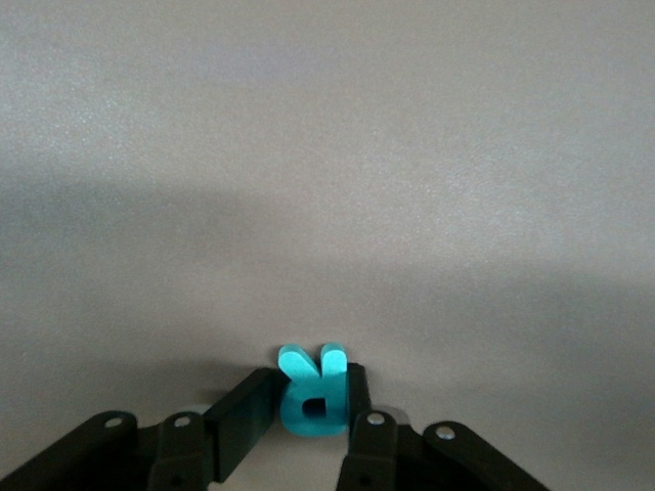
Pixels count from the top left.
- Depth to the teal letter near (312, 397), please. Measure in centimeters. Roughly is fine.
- 14 centimeters, roughly.
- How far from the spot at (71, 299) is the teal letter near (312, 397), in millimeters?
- That's roughly 93 millimeters.
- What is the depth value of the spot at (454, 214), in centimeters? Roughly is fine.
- 15 centimeters from the camera.
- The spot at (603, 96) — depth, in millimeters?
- About 156 millimeters.
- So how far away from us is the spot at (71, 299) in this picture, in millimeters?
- I'd say 139 millimeters.
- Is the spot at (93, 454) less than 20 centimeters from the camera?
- Yes.
